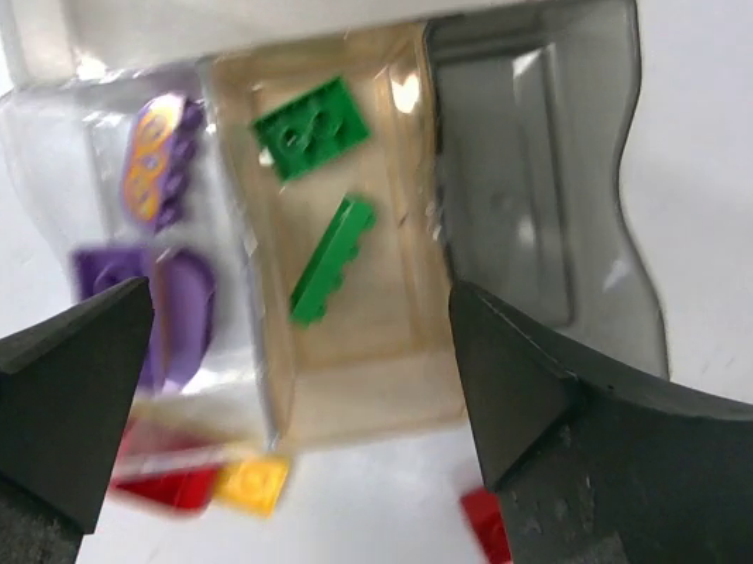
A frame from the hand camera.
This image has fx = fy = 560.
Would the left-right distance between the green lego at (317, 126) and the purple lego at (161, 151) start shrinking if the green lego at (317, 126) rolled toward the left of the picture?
Yes.
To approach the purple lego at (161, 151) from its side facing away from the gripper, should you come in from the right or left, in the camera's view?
Left.
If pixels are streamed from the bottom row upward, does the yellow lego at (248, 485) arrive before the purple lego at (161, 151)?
Yes.
